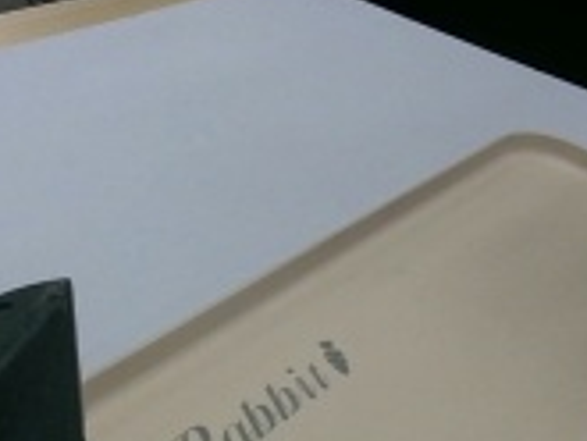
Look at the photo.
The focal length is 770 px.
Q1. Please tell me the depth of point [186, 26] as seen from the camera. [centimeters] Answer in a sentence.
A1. The distance from the camera to point [186, 26] is 60.0 cm.

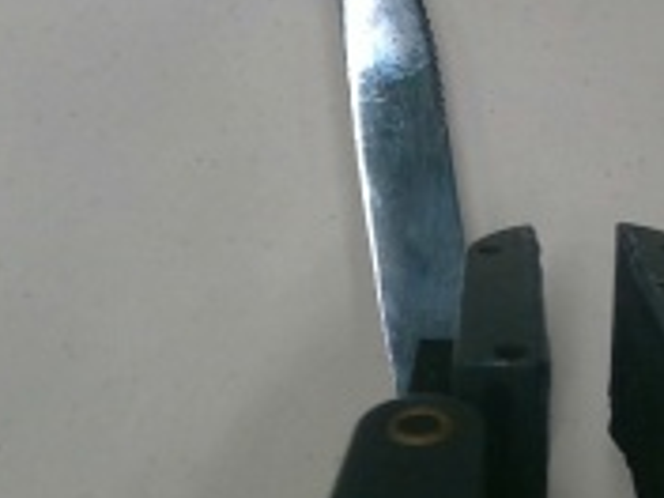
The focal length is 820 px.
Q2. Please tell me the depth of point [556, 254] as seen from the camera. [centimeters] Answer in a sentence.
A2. The distance from the camera to point [556, 254] is 12.9 cm.

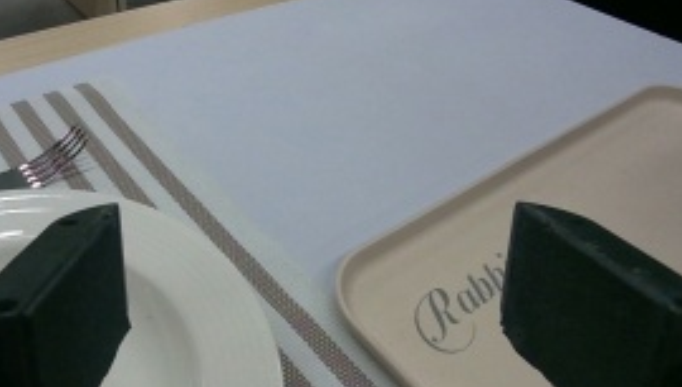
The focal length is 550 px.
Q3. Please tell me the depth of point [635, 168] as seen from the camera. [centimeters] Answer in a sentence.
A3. The distance from the camera to point [635, 168] is 39.9 cm.

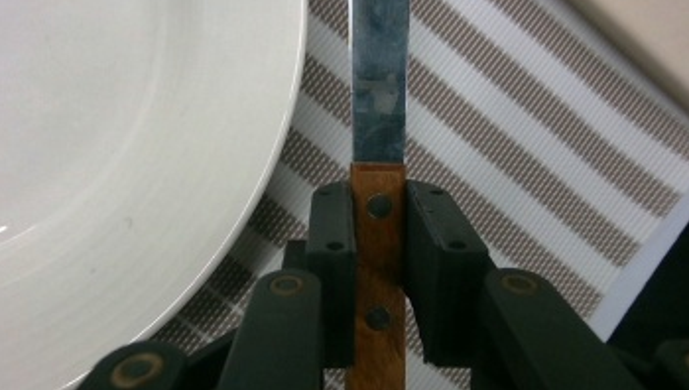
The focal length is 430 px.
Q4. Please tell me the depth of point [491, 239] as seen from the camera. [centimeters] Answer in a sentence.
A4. The distance from the camera to point [491, 239] is 15.2 cm.

